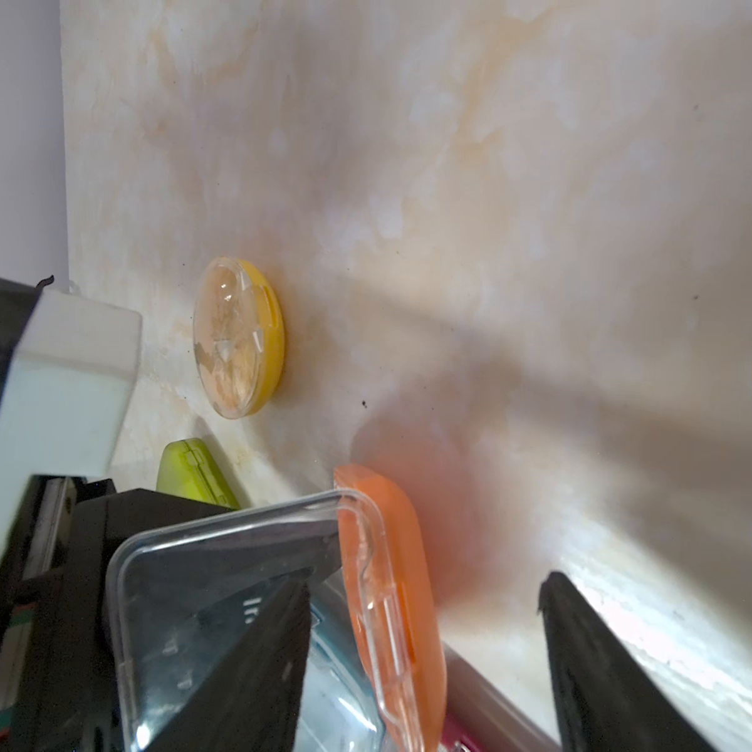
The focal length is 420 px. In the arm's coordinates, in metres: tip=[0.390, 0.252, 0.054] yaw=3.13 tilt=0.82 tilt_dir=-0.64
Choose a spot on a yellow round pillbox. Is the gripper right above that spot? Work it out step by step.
Yellow round pillbox: at (239, 338)
Where the gripper would land: (524, 543)
Gap right in the picture ≈ -0.145 m
Gap up in the picture ≈ 0.061 m
Picture right, in the arm's axes = (cos(yaw), sin(yaw)) = (cos(3.13), sin(3.13)) = (-1.000, 0.012)
Picture up, in the arm's axes = (-sin(yaw), cos(yaw)) = (-0.012, -1.000)
Move = gap right × picture right + gap up × picture up = -0.145 × (-1.000, 0.012) + 0.061 × (-0.012, -1.000) = (0.144, -0.063) m
Target = tip + move = (0.390, 0.252) + (0.144, -0.063) = (0.534, 0.189) m
Distance to move = √(0.144² + (-0.063)²) = 0.157 m
Lined up (within 0.02 m)? 0.157 ≥ 0.02, so no
